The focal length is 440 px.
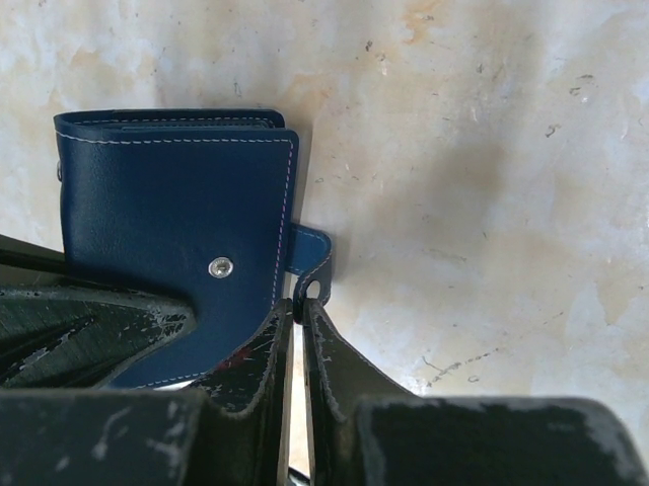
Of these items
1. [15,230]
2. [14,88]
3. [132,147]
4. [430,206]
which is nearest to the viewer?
[132,147]

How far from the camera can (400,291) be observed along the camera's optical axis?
16.3 cm

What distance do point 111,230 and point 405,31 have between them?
0.109 meters

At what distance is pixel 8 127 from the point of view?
0.239 m

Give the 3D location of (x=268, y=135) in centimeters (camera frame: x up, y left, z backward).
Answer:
(3.5, 1.9, -14.3)

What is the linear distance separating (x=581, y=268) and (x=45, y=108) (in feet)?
0.819

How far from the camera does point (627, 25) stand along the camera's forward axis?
0.111m

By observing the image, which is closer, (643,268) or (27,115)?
(643,268)

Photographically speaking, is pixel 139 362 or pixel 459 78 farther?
pixel 139 362

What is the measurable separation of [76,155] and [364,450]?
0.405 feet

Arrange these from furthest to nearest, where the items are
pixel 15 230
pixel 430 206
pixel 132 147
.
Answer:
pixel 15 230 > pixel 430 206 > pixel 132 147

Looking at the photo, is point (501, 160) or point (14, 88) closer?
point (501, 160)

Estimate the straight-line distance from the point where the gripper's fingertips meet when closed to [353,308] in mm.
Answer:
33

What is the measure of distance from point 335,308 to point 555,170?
9.3cm

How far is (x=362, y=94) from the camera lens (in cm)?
14.6

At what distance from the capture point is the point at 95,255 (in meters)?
0.136

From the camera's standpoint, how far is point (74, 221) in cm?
13.0

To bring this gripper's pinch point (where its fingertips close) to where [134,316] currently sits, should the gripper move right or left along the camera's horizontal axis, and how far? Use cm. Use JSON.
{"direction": "left", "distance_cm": 5.5}

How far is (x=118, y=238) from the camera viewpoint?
0.448ft

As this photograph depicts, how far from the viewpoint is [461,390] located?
16.4 cm

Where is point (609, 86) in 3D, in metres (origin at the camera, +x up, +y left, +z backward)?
(0.041, -0.075, -0.117)

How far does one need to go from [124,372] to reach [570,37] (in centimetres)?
17.6

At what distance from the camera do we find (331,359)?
9.0 cm

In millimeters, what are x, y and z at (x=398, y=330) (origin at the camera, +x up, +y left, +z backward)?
(-34, -28, -168)

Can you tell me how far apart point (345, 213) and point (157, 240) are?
66 millimetres

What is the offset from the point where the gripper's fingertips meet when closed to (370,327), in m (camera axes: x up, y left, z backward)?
(-0.012, -0.027, -0.025)

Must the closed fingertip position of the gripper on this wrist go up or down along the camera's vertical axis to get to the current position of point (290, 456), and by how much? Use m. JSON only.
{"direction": "down", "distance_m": 0.085}
